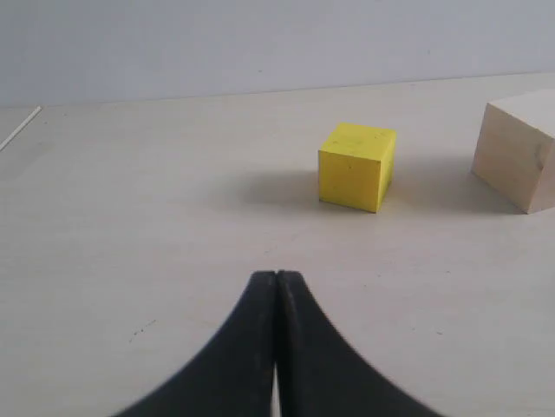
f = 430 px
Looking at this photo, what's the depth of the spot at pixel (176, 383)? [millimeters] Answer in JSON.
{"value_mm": 66}
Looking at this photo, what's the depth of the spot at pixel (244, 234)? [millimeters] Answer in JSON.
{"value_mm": 397}
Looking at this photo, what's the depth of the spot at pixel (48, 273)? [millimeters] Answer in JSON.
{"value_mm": 375}
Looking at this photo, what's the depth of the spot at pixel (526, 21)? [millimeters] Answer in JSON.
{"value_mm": 609}
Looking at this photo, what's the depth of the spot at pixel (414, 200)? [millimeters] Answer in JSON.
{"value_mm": 422}
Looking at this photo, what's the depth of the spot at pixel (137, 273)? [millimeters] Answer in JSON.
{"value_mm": 367}
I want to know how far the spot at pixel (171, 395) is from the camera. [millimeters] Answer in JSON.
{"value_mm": 62}
